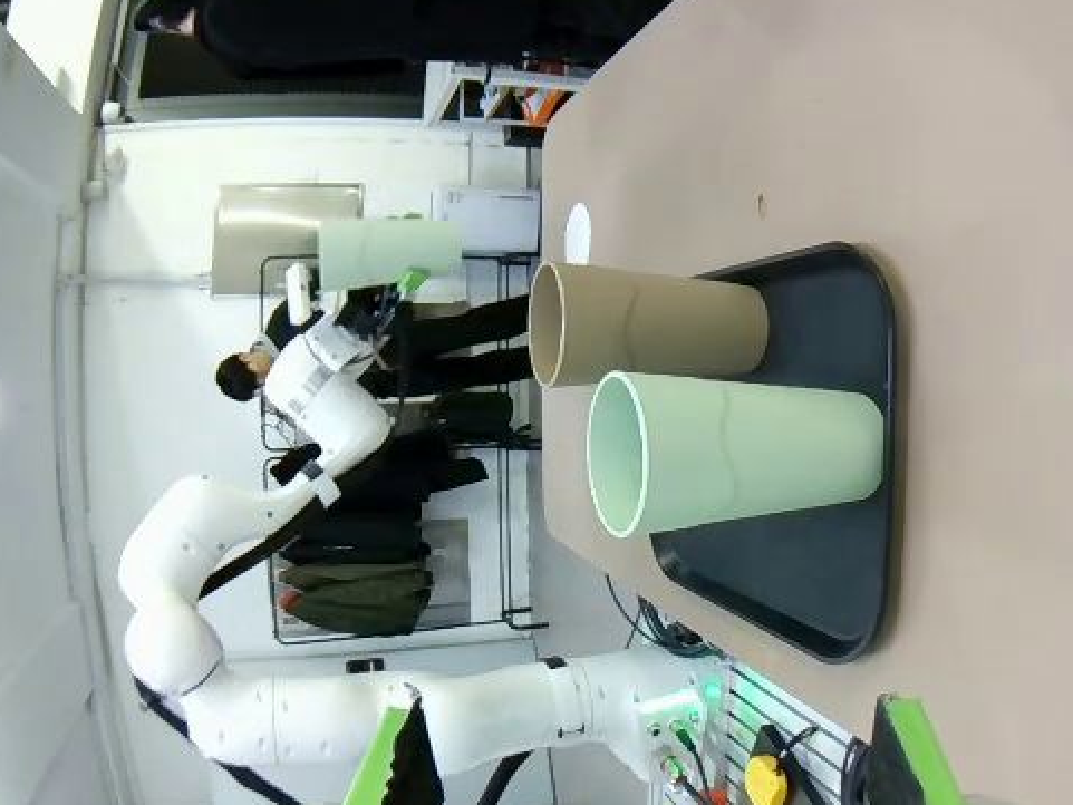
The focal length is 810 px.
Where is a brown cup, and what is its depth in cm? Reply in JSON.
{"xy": [650, 319], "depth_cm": 52.4}
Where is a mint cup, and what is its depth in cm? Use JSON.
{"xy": [739, 451], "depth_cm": 40.7}
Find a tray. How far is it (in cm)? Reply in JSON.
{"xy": [828, 583], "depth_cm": 51.9}
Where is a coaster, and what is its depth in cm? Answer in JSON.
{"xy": [578, 226], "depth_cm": 94.7}
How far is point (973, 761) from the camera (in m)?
0.39
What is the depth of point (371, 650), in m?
4.24
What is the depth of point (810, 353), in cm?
52.3
